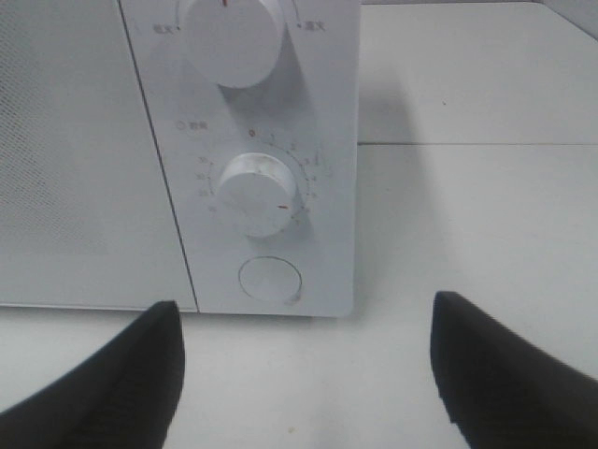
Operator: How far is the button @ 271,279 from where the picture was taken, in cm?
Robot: 26.1 cm
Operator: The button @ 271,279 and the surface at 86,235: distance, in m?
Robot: 0.104 m
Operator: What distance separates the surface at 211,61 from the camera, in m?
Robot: 0.180 m
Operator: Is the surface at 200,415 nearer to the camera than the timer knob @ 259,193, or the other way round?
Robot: the timer knob @ 259,193
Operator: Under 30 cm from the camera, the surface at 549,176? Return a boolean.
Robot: false
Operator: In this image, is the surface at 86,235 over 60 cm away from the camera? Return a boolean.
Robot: false
